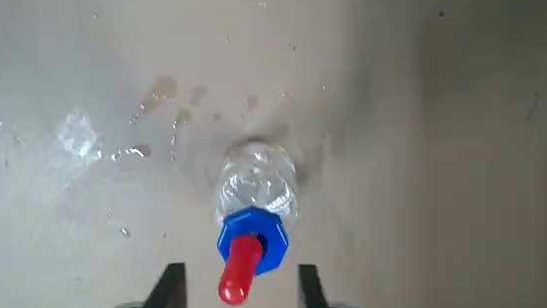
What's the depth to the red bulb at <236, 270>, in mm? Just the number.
164

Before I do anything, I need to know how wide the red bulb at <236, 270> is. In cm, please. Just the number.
1.4

